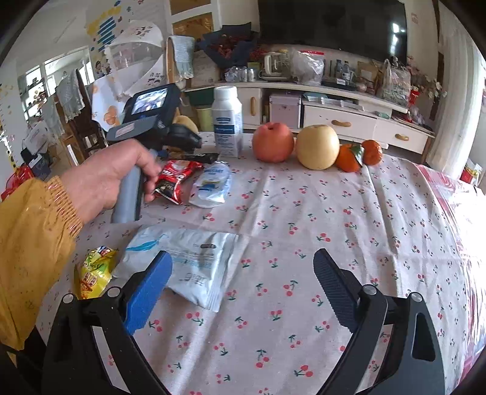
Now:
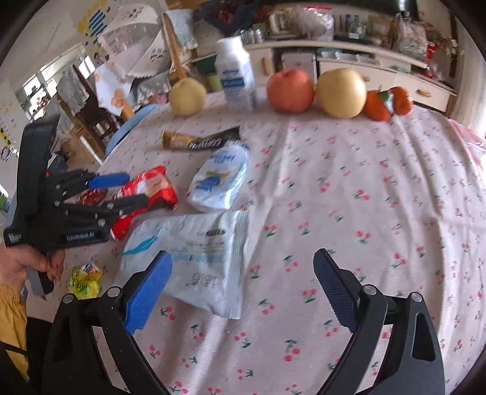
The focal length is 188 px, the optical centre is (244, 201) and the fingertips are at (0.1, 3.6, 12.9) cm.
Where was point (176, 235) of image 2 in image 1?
[175, 243]
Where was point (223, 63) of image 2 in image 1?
[217, 110]
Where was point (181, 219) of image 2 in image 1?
[181, 231]
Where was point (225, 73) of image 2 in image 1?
[219, 119]
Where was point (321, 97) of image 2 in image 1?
[299, 150]
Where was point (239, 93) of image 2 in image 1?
[228, 139]
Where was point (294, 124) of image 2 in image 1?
[273, 173]
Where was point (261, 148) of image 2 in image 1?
[243, 192]
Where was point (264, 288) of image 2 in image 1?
[239, 308]
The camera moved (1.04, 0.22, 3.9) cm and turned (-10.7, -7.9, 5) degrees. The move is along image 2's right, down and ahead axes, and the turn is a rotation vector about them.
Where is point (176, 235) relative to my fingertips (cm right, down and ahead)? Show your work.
In image 1: (175, 243)
Lens distortion: too large to triangulate
Estimated depth: about 16.4 cm
Right of the camera: about -6.4 cm
Down from the camera: about 3.2 cm
Offset = (right, down, depth) - fingertips = (-6.4, 3.2, 16.4) - (0.1, 3.6, 12.9) = (-6.5, -0.4, 3.5) cm
Is that point where the fingertips would close? no
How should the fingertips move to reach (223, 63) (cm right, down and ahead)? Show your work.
In image 1: (217, 110)
Lens distortion: too large to triangulate
Estimated depth: about 22.8 cm
Right of the camera: about -3.3 cm
Down from the camera: about -20.9 cm
Offset = (right, down, depth) - fingertips = (-3.3, -20.9, 22.8) - (0.1, 3.6, 12.9) = (-3.4, -24.5, 9.9) cm
Is that point where the fingertips would close? no
